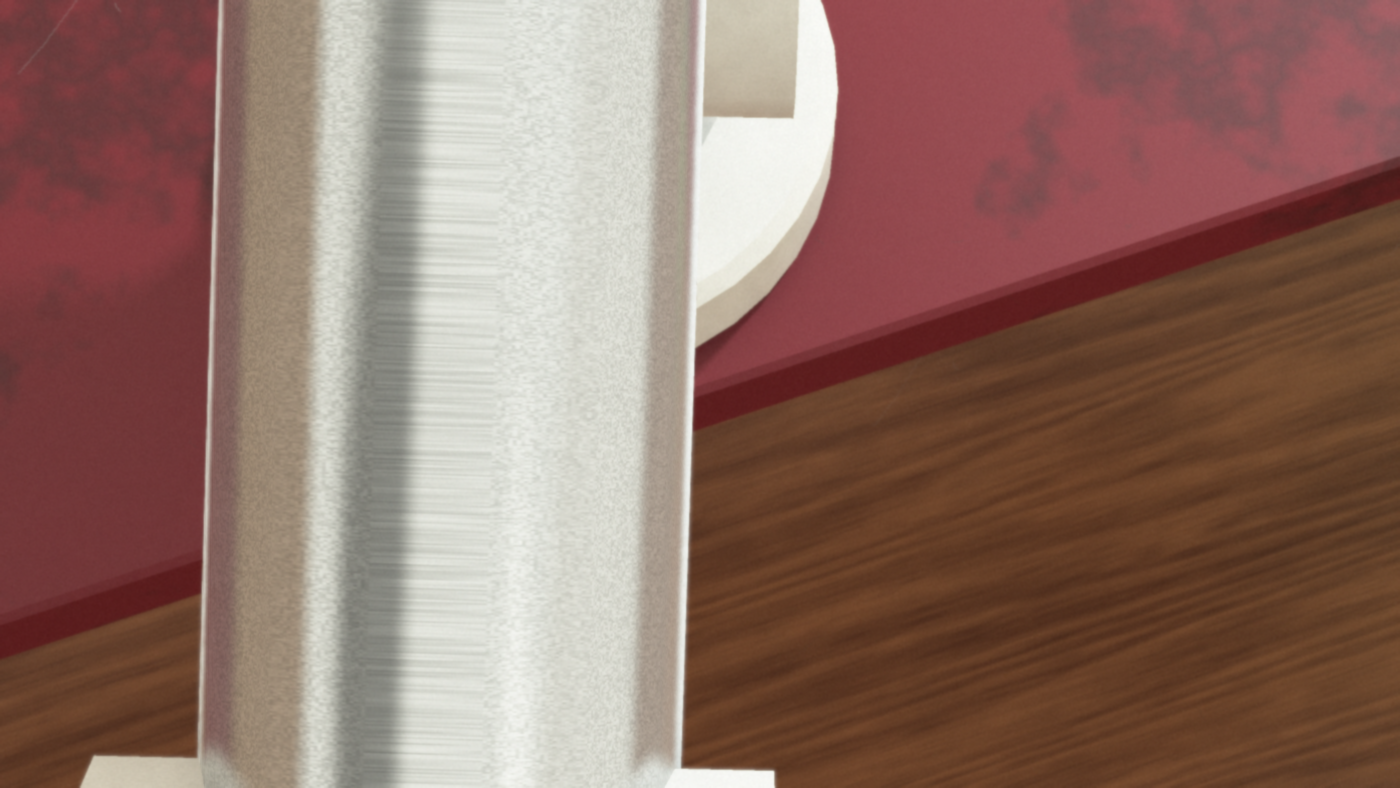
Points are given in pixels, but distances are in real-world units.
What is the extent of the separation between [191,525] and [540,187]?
0.345 meters

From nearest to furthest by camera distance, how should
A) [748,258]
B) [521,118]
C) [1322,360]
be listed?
[521,118] → [748,258] → [1322,360]

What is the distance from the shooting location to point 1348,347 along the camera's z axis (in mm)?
1762

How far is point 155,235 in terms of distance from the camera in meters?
0.888

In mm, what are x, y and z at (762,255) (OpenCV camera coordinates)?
(15, -33, 852)

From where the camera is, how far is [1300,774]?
1.691 meters

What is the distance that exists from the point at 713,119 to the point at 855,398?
35.57 inches

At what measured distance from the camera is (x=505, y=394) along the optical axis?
0.539m

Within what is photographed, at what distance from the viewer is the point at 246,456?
0.552 m

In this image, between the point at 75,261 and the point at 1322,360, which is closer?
the point at 75,261

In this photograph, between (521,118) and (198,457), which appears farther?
(198,457)

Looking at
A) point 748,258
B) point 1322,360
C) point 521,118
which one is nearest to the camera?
point 521,118

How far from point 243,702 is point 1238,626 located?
1.211m

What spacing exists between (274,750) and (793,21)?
0.781 ft

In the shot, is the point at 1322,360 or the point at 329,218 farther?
the point at 1322,360

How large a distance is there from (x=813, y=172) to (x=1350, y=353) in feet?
3.122

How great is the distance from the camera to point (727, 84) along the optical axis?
74.2 centimetres

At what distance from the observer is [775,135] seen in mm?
859

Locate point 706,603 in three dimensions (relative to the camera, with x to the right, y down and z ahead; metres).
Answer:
(0.003, 0.102, 1.720)

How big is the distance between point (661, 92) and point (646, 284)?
3.0 cm

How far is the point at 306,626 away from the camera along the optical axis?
54.4 centimetres

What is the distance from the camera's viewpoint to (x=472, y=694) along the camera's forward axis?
539 millimetres

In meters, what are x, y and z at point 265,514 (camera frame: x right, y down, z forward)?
(-0.068, 0.019, 0.548)
